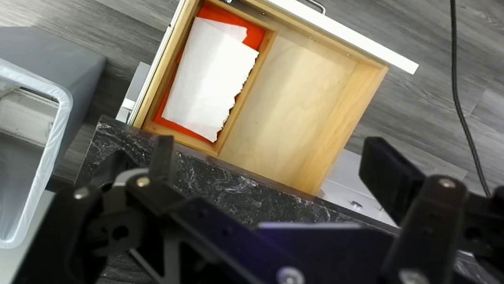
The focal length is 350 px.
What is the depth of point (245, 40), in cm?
64.5
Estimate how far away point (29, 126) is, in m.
1.059
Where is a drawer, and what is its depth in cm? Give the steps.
Location: (321, 66)
Opposite edges: (164, 36), (351, 133)
Apparent span = √((351 − 164)² + (133 − 36)²) = 211 px
Real span ≈ 39.1 cm
Distance = focal length × real span ÷ apparent span = 350 × 39.1 ÷ 211 = 64.9 cm
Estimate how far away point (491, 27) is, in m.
1.502
